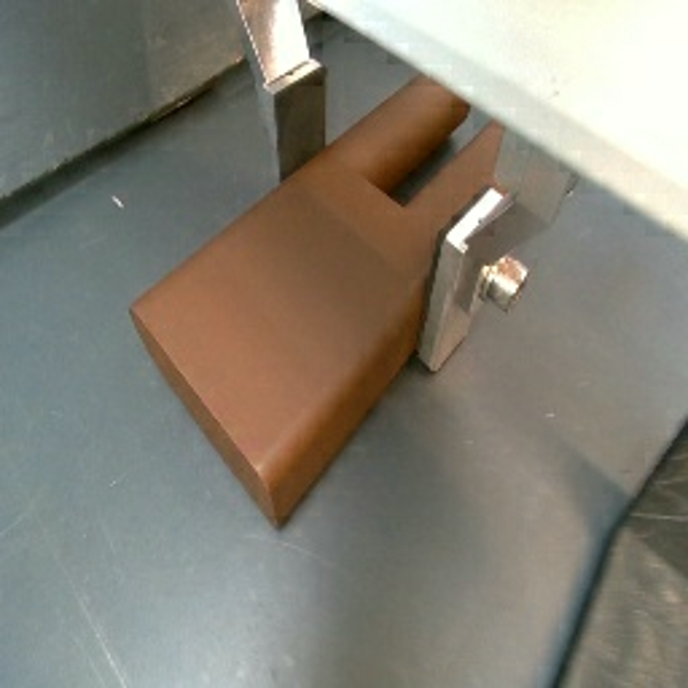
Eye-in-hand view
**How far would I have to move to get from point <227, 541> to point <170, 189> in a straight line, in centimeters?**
11.4

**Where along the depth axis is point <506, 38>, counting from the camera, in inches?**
2.5

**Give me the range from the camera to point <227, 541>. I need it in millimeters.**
109

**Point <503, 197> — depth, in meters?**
0.119

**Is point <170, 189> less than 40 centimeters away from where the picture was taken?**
Yes.

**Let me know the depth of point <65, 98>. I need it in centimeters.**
16.5

